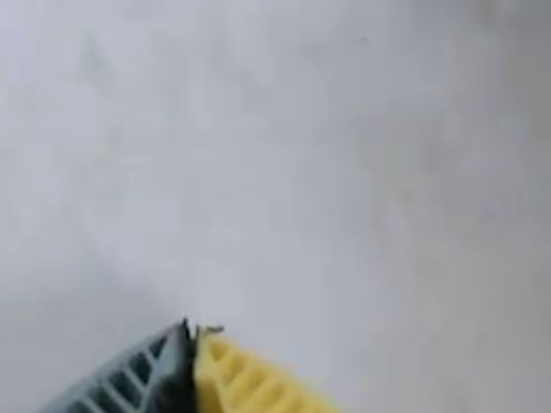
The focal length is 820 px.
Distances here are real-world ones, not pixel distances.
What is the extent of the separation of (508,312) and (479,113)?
0.04 meters

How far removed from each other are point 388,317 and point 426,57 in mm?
52

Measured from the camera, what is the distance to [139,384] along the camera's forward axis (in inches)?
4.48

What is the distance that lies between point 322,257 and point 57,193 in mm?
54

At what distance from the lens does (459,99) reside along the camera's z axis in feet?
0.53

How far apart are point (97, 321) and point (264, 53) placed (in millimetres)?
63

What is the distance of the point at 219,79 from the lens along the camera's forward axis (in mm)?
165

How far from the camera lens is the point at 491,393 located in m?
0.15

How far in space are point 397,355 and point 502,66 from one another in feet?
0.20

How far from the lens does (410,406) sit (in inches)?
5.94

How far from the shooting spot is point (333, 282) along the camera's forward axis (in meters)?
0.16

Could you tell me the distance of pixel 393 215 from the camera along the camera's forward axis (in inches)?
6.22

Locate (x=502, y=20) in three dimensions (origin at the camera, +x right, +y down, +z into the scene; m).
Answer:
(0.045, -0.037, 0.164)

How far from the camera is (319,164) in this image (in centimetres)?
16.1

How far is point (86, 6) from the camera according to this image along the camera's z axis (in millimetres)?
170

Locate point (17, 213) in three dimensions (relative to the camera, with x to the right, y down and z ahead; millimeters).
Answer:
(-51, 1, 162)

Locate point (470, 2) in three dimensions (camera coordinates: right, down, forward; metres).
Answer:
(0.039, -0.041, 0.166)

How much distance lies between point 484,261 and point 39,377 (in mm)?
87
